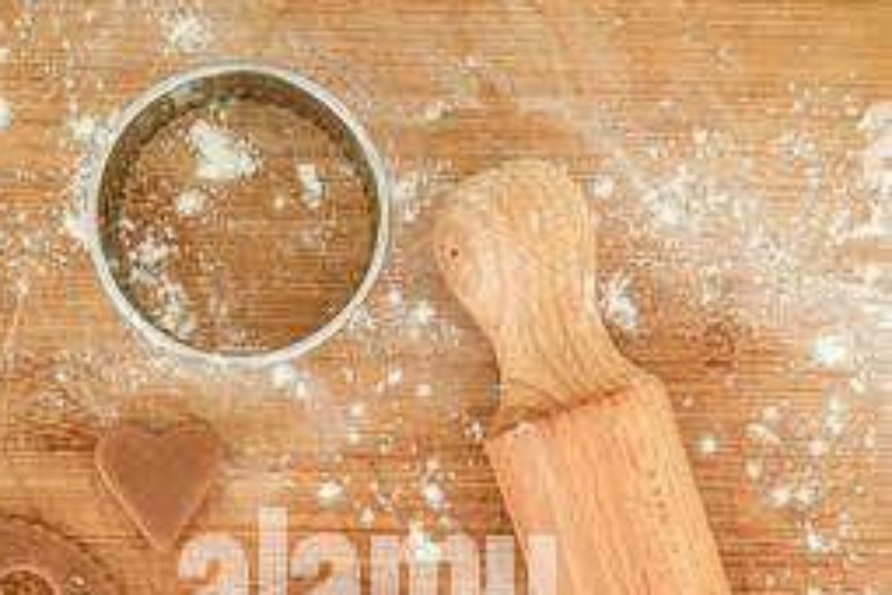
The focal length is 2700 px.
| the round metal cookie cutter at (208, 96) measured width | 7.8cm |
